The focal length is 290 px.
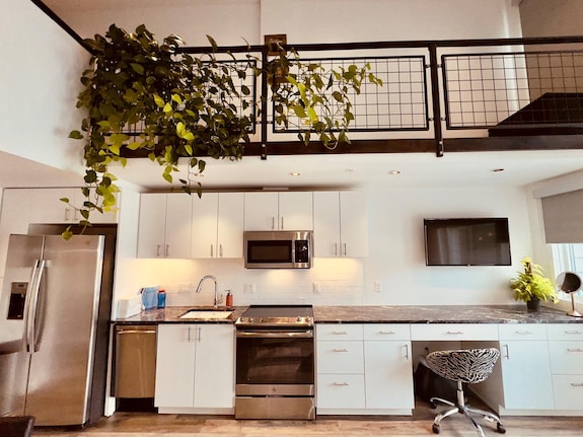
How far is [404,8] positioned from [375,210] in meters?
2.73

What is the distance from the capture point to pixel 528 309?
3.12m

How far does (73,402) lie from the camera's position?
2.68 metres

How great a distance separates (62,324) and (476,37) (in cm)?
572

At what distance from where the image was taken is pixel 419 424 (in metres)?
2.66

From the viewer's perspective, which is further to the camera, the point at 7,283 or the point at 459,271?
the point at 459,271

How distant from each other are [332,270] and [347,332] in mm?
880

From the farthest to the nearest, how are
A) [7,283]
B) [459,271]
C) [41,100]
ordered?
[459,271] > [7,283] > [41,100]

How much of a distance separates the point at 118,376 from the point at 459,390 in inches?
126

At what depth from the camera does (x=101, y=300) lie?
114 inches

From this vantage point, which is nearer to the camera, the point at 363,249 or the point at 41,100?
the point at 41,100

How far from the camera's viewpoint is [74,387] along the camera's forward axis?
270cm

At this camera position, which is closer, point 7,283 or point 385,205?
point 7,283

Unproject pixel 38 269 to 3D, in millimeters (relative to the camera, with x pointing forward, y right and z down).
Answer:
(2709, -2266, 455)

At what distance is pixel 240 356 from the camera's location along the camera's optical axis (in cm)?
283

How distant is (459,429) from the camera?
2567mm

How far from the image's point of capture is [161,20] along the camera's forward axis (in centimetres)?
400

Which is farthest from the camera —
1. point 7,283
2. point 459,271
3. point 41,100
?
point 459,271

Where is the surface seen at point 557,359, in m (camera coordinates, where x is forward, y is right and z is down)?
(2.66, 2.48, 1.31)

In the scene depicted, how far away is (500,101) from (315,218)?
2.74 metres

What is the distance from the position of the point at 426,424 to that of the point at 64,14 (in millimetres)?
6446

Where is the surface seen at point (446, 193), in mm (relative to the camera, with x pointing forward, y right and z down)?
(3613, 1938, -316)

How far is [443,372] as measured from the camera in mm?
2580
